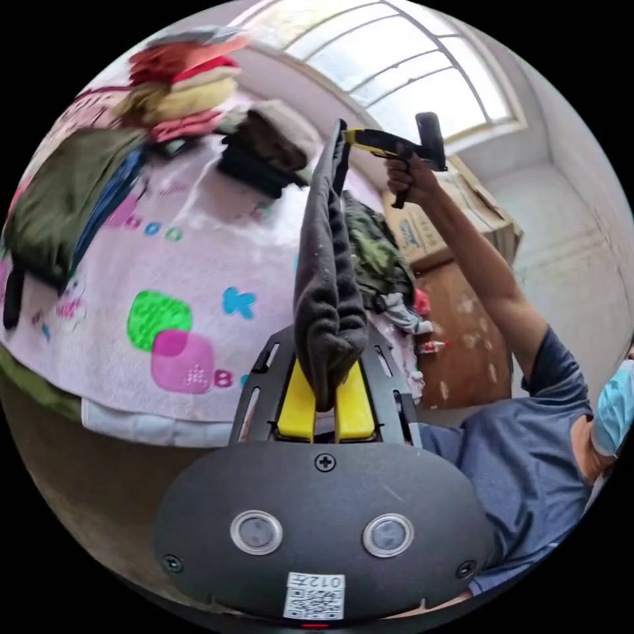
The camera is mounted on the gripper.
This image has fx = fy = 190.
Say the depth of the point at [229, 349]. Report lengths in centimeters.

That's 45.3cm.

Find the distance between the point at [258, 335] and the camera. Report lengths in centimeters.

Looks like 52.7cm.

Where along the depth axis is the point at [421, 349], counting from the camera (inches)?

53.6in from the camera.

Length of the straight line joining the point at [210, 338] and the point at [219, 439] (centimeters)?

Roughly 25.7cm.

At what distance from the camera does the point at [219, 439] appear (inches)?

I'd estimate 14.4in.

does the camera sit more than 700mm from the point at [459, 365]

Yes.

